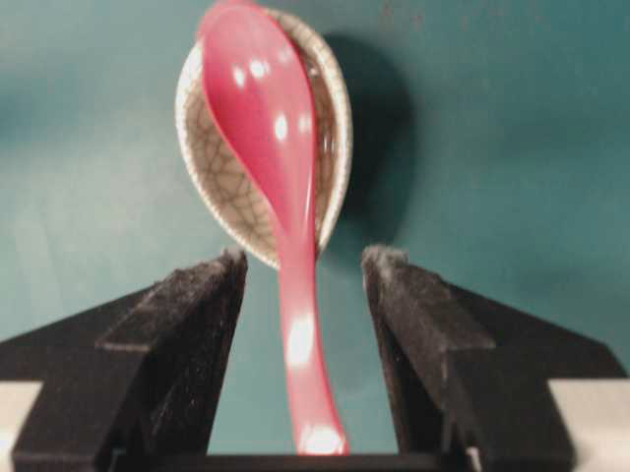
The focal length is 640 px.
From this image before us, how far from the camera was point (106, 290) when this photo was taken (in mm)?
269

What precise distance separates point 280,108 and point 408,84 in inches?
1.84

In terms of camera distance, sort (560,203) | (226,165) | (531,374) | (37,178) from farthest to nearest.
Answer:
1. (37,178)
2. (226,165)
3. (560,203)
4. (531,374)

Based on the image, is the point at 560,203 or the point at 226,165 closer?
the point at 560,203

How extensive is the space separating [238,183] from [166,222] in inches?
1.69

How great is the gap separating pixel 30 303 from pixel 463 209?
0.627 ft

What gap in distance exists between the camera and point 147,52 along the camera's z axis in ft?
0.857

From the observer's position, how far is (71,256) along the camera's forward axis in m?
0.275

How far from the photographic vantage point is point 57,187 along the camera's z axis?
0.277 meters

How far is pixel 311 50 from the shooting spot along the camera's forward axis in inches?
8.20

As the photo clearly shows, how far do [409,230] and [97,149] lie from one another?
5.38 inches

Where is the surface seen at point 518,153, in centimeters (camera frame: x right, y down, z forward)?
(6.9, -3.0, 21.3)

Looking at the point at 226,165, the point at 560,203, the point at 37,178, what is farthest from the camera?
the point at 37,178

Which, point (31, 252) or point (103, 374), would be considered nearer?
point (103, 374)

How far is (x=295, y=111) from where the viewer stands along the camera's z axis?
21.3cm

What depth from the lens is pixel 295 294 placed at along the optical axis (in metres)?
0.206

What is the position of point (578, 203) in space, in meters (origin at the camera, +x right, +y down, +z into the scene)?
(0.087, -0.014, 0.207)

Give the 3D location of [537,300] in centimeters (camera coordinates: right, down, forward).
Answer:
(7.5, 1.8, 21.1)

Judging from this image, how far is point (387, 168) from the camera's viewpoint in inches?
8.97

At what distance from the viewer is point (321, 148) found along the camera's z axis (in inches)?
8.53

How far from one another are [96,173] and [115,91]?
0.115ft

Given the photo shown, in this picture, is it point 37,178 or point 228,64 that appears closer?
point 228,64

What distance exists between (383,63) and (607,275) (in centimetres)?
10.4
